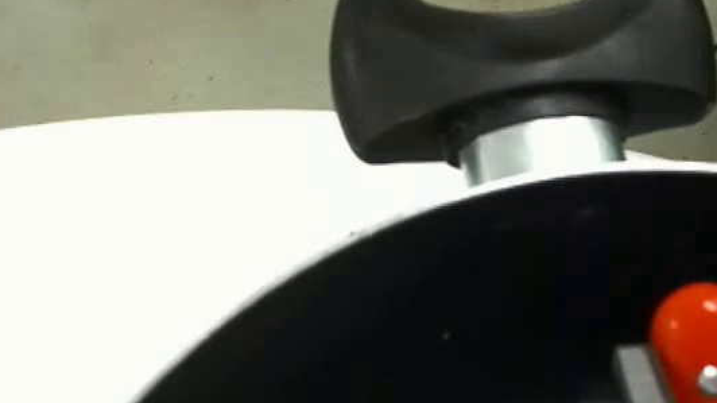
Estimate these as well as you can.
Operator: Can you tell how far the surface at (692, 306) is from the camera?
(A) 34 cm (B) 7 cm (C) 3 cm (D) 16 cm
Robot: D
Operator: If I drew a straight line from the surface at (130, 250) to the surface at (612, 302), how long would it be?
(A) 33 cm (B) 16 cm
Robot: B
Operator: What distance separates the surface at (161, 123) from the surface at (4, 382)?
(A) 9 cm (B) 5 cm (C) 39 cm (D) 19 cm
Robot: A
Operator: Depth to the surface at (4, 382), please.
(A) 16 cm (B) 53 cm (C) 9 cm (D) 30 cm
Robot: D
Operator: Depth comparison between the surface at (612, 302) and the surface at (134, 72): which is farther?
(A) the surface at (134, 72) (B) the surface at (612, 302)
Robot: A
Operator: Depth to the surface at (161, 123), please.
(A) 34 cm (B) 63 cm
Robot: A
Operator: What depth would a depth sensor at the camera report for the surface at (146, 82)?
(A) 125 cm (B) 46 cm (C) 207 cm (D) 76 cm
Robot: A
